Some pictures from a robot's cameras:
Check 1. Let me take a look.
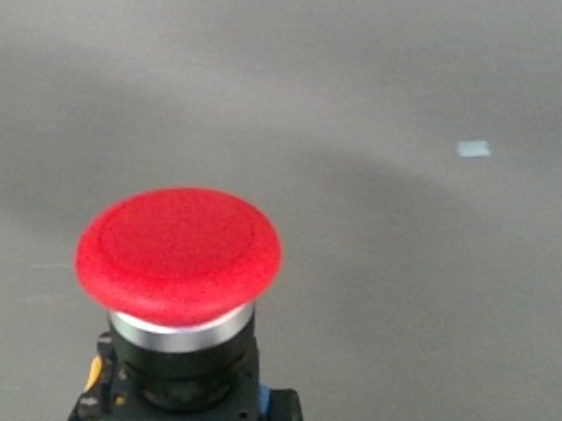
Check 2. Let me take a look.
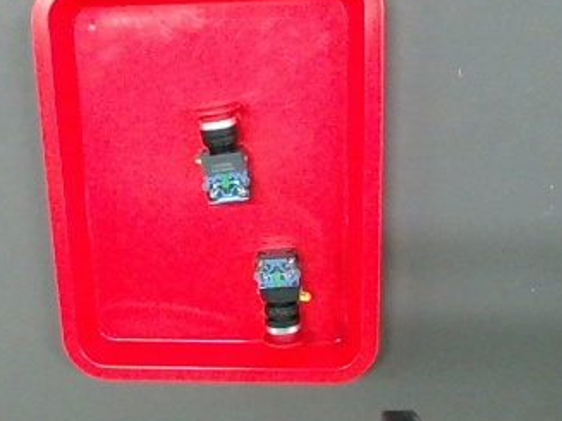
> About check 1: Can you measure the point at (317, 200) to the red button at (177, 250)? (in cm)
13.0
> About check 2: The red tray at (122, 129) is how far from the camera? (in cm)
54.0
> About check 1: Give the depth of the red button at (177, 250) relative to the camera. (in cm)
12.8
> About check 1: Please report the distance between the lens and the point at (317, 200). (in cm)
25.3
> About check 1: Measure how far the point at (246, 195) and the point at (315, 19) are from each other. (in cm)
7.1
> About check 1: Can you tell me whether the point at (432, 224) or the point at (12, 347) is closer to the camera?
point at (432, 224)
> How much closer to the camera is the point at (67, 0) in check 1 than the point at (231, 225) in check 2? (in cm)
33.7
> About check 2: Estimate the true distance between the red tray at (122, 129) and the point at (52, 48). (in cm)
8.4
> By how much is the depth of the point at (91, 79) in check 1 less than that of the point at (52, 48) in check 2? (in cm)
27.3
